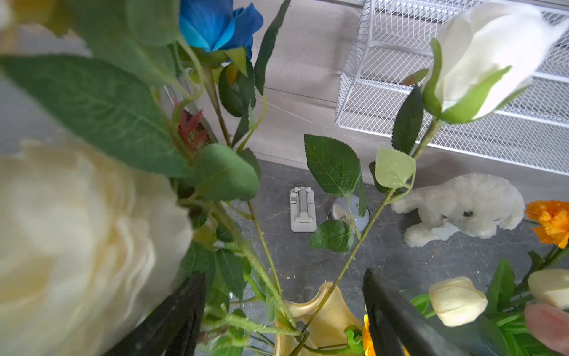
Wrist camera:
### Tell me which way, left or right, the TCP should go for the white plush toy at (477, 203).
right

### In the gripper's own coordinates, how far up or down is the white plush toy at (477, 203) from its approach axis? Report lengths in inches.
4.8 down

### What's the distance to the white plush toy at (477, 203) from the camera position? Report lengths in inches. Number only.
14.0

